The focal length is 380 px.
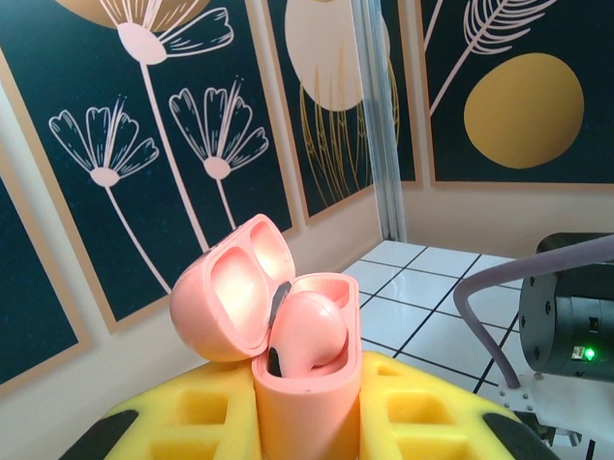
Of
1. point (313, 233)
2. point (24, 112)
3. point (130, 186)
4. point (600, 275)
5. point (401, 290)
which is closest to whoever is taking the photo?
point (600, 275)

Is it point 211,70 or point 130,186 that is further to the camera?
point 211,70

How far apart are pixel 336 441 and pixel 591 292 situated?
0.506 ft

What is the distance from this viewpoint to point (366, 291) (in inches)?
24.68

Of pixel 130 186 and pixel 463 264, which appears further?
pixel 463 264

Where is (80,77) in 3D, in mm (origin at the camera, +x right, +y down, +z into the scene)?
(-238, -160, 398)

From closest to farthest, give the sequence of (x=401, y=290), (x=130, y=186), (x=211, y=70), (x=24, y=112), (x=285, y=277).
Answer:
(x=285, y=277), (x=24, y=112), (x=130, y=186), (x=211, y=70), (x=401, y=290)

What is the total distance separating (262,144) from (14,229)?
0.335 metres

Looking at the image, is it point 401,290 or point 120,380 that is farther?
point 401,290

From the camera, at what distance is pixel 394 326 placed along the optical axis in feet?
1.733

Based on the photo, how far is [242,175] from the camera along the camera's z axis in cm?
56.5

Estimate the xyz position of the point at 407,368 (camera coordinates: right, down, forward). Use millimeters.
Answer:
(21, 29, 80)

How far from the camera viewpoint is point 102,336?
1.442ft

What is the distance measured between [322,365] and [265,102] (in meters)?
0.556

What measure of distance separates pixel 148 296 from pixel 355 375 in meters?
0.461

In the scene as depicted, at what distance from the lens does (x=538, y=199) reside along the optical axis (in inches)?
25.53

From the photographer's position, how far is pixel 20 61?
1.183 ft

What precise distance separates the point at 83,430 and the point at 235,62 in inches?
19.77

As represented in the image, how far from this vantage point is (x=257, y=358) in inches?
2.94

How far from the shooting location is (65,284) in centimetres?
40.7

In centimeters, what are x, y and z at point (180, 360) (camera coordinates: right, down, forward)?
(-17.2, 17.8, 51.7)

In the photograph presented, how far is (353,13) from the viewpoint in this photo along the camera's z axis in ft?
2.322

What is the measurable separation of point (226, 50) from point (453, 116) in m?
0.416
